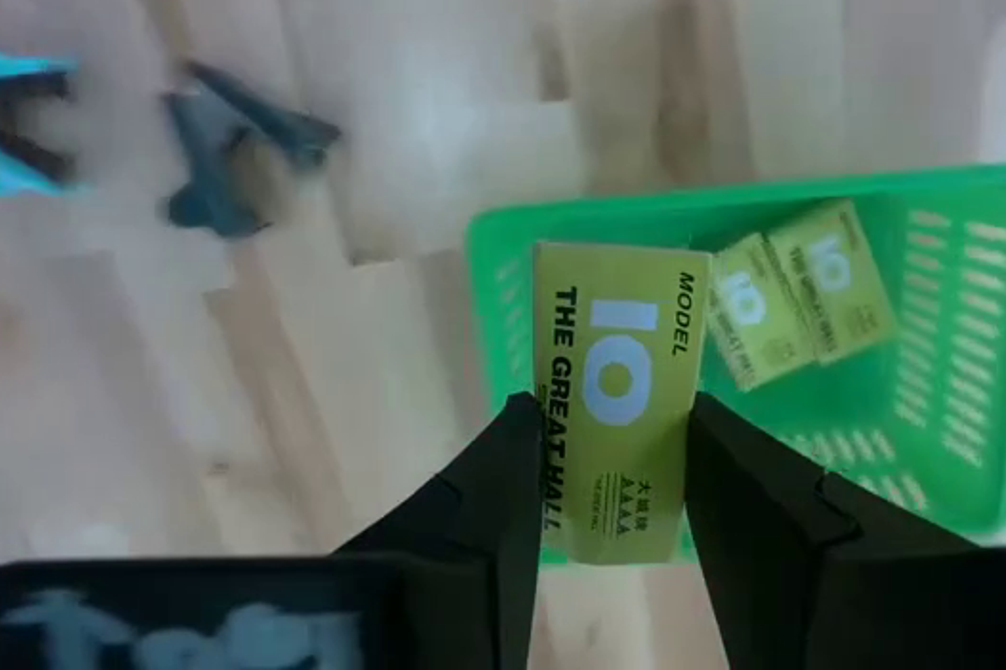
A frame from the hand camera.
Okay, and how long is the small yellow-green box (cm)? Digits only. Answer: 4.8
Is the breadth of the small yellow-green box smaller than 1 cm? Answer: nope
